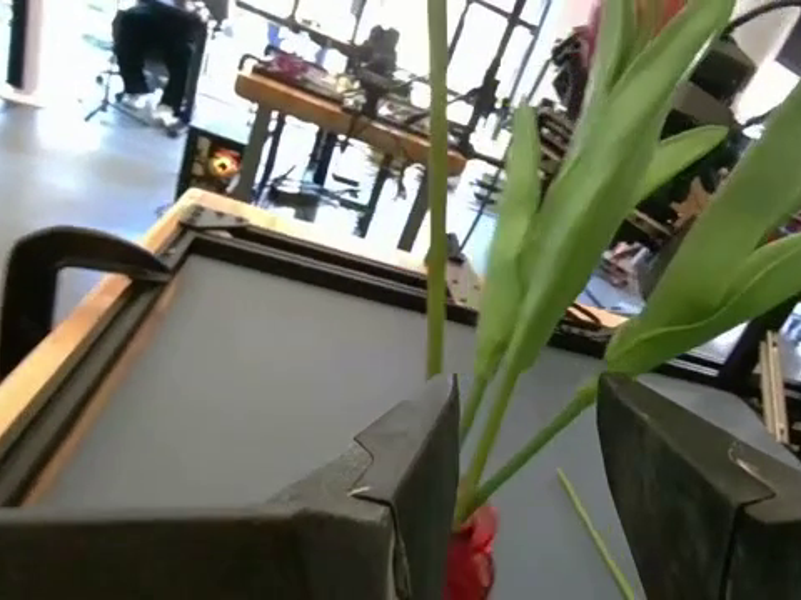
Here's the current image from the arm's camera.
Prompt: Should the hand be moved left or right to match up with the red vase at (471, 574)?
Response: left

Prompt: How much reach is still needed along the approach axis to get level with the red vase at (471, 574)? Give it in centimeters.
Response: 4 cm

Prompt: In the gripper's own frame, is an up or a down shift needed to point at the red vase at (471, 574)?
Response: down

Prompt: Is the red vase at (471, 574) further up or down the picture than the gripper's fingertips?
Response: down

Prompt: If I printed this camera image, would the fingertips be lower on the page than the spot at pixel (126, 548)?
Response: no

